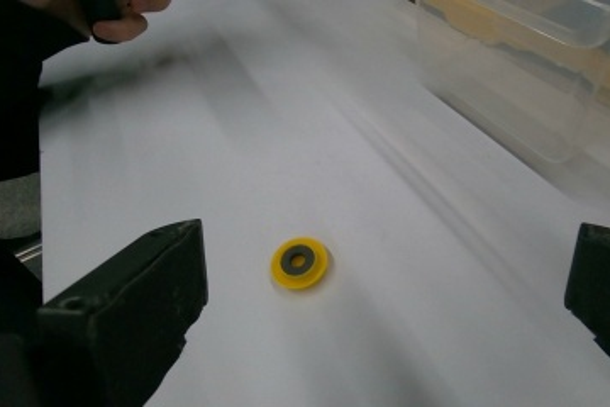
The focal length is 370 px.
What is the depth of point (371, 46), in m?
0.311
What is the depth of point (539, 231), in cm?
18.5
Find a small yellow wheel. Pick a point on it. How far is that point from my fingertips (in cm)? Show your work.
Where the fingertips would meet: pixel (377, 224), depth ≈ 11.2 cm
Small yellow wheel: pixel (300, 258), depth ≈ 19.5 cm
Ahead = object depth − fingertip depth = 19.5 − 11.2 = 8.3 cm
Right of the fingertips ≈ -3.4 cm
Down from the fingertips ≈ 2.3 cm
Distance = √(ahead² + right² + down²) = √(8.3² + (-3.4)² + 2.3²) = 9.3 cm
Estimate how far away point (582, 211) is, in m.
0.188
